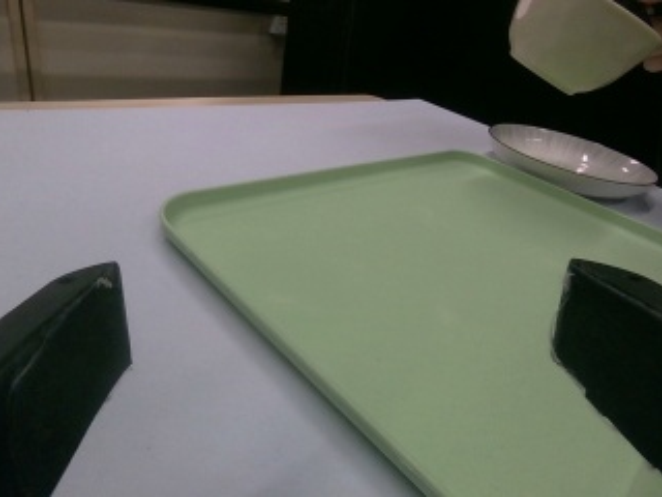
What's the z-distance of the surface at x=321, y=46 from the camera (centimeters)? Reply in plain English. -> It's about 121.3 centimeters away.
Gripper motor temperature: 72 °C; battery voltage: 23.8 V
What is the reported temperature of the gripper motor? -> 72 °C
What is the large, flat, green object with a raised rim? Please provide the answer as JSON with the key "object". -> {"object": "tray"}
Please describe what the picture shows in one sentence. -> A gripper's two dark fingers frame a view of a pale table bearing a green tray and a shiny whitish dish, while a hand holds a light-coloured cup or bowl at the upper right.
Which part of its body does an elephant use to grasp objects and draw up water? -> An elephant uses its trunk to grasp objects and draw up water.
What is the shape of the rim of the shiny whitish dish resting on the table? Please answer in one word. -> Round
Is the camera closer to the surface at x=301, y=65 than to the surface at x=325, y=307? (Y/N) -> N
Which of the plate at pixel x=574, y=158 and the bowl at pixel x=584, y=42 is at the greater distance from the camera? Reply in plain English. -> The plate, it's more distant.
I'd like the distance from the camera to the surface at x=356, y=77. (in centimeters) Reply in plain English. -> I'd estimate 116.1 centimeters.
